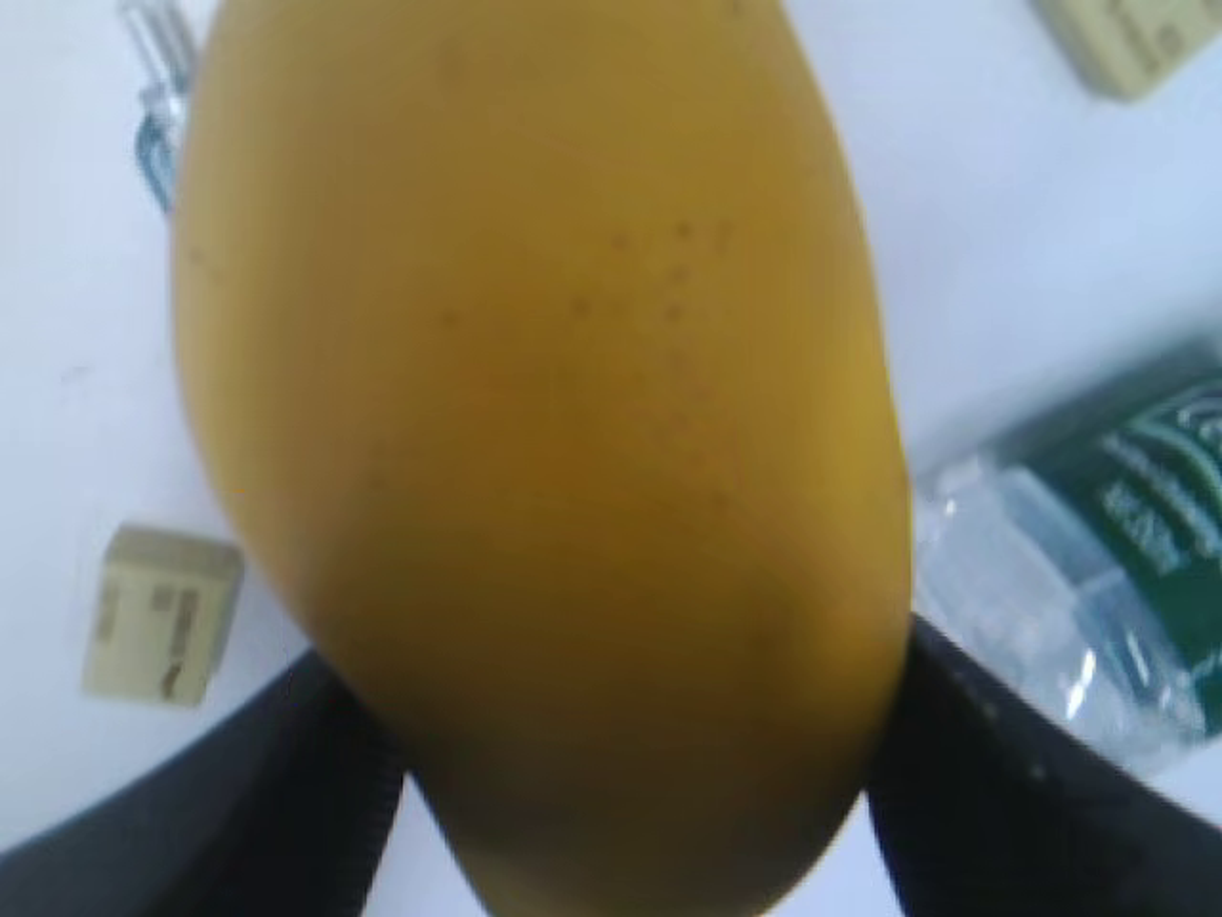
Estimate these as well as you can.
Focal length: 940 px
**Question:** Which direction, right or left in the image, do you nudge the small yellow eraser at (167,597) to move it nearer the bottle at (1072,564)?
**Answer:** Right.

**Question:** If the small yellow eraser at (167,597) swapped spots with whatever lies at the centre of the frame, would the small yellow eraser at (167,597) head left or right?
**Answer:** Right.

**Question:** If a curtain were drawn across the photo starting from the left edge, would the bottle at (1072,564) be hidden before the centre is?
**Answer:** No.

